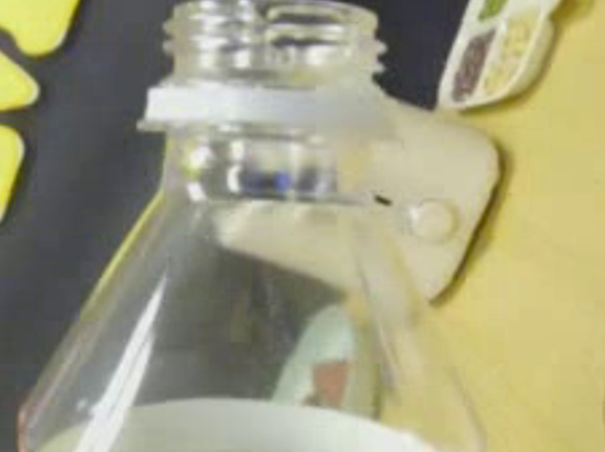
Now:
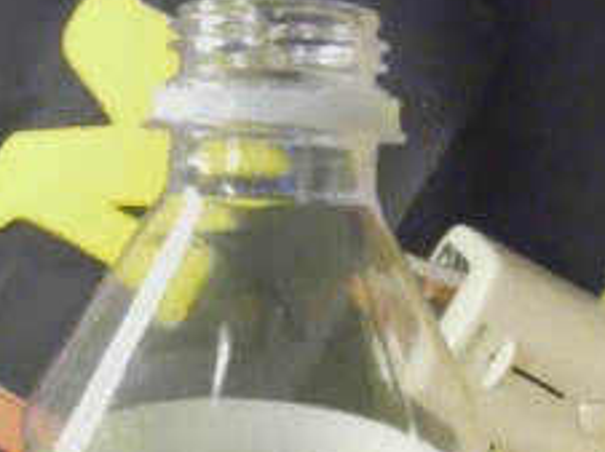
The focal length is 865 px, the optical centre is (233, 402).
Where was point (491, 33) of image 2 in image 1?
out of view
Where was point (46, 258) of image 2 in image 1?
out of view
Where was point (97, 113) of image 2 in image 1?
out of view
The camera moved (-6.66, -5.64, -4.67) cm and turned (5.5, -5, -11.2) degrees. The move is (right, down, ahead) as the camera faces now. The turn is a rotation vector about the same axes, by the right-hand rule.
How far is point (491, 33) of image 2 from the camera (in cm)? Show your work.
Match in image 1: out of view, so can't triangulate
Depth ≈ 78.7 cm
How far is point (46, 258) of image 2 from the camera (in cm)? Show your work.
Match in image 1: out of view, so can't triangulate
Depth ≈ 90.6 cm
